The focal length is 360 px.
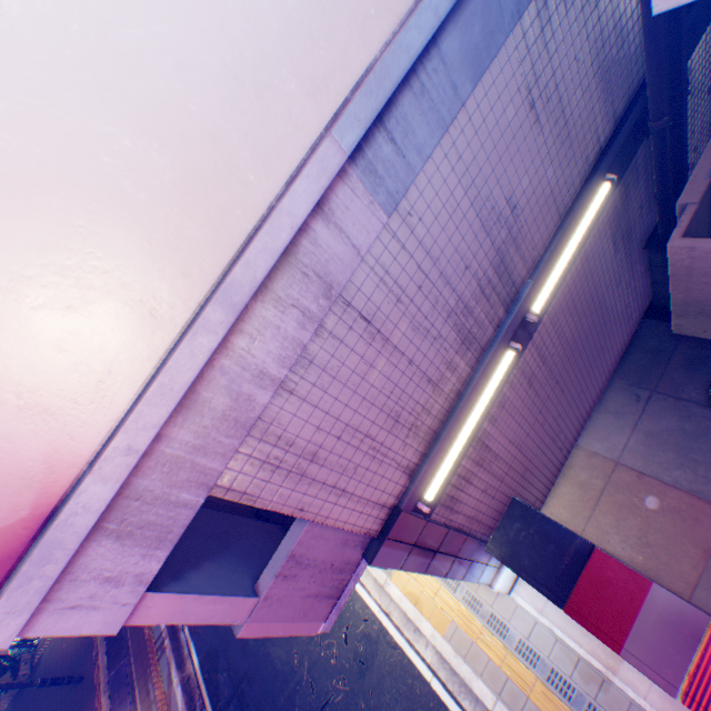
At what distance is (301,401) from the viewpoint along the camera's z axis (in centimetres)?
280

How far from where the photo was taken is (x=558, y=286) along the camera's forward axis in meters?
4.81

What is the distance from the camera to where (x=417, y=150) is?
279 cm

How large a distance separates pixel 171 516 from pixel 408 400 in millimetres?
2226

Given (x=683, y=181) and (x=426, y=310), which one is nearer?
(x=426, y=310)

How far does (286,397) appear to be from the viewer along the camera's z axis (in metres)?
2.70

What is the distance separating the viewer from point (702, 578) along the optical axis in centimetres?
522

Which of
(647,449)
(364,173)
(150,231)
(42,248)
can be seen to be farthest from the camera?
(647,449)

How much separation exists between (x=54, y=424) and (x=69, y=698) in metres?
18.1

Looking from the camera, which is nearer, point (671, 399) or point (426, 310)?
point (426, 310)

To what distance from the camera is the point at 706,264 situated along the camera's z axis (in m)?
4.23

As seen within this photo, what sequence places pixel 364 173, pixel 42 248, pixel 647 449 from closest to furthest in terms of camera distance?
pixel 42 248 → pixel 364 173 → pixel 647 449

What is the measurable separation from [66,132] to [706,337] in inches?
295

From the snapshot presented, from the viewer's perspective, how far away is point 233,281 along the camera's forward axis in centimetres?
215

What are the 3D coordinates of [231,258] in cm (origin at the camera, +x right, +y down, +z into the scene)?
(-76, -60, 219)

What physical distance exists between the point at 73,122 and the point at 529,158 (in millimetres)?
3865

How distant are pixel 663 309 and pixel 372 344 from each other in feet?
24.4

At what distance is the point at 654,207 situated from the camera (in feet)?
20.4

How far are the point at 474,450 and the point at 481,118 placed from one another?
372cm

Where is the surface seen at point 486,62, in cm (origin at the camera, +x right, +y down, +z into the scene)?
(109, -245, 298)

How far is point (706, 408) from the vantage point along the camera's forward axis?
6.10m

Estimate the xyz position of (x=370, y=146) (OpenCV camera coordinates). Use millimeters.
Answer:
(107, -1495, 2537)

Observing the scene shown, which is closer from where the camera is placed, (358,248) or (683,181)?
(358,248)
